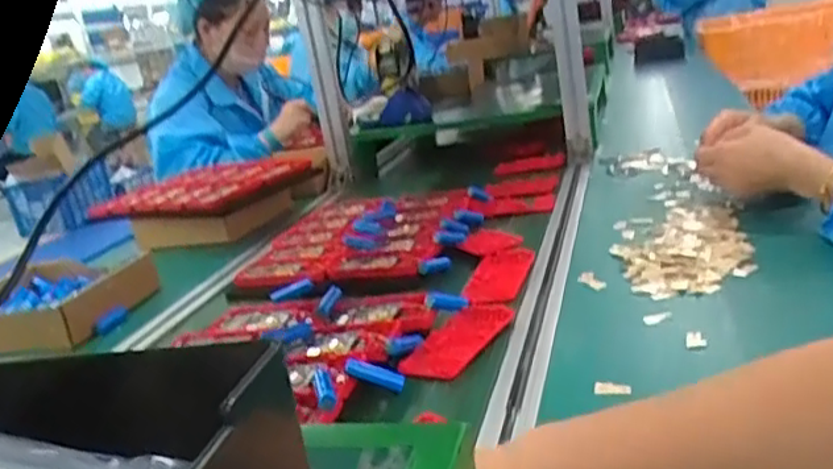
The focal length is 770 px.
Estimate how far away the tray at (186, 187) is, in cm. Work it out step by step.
Endpoints: (88, 215), (310, 171)
True size ≈ 40.3 cm
Size in the image = √((310 − 88)² + (215 − 171)²) = 226 px
Distance = focal length × true size ÷ size in the image = 770 × 40.3 ÷ 226 = 137.3 cm
